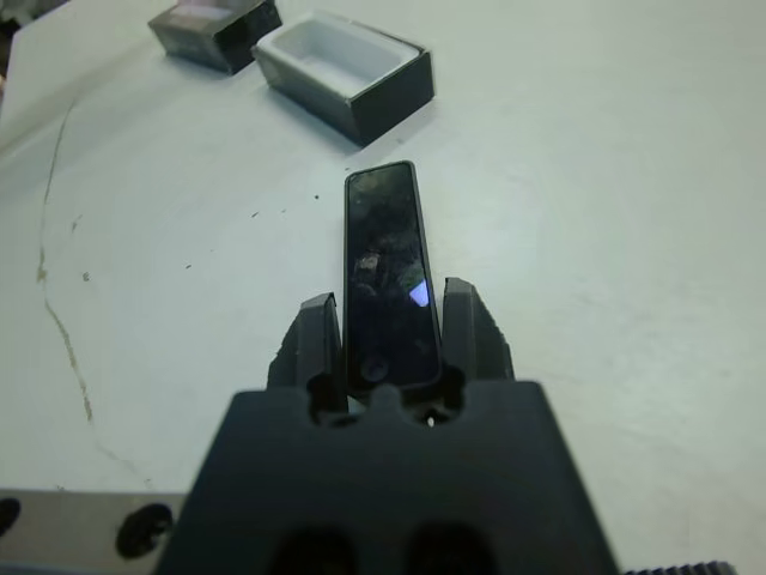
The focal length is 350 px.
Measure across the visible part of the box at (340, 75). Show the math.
Physical size ≈ 5.1 cm
Edge pixels: (315, 114), (372, 28)
Size in the image = √((372 − 315)² + (114 − 28)²) = 103 px
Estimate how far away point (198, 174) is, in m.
0.19
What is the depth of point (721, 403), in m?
0.09
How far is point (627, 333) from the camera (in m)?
0.10
